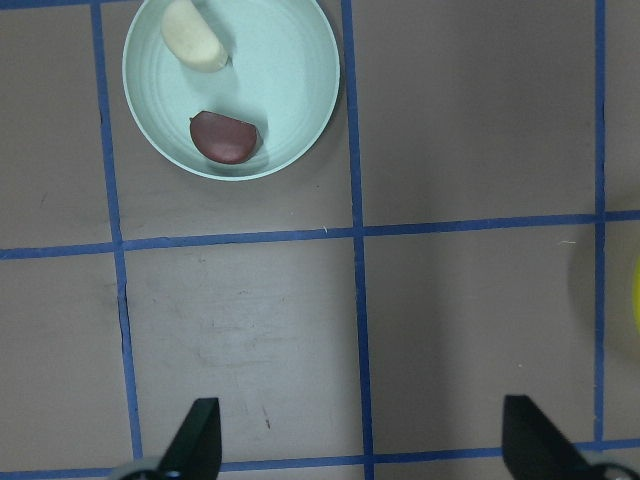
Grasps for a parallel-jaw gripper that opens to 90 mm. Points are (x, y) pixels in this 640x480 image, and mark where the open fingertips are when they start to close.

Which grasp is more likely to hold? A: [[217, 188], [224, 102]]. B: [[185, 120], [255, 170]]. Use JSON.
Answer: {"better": "B", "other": "blocked"}

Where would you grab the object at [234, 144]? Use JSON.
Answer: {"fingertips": [[184, 124], [266, 155]]}

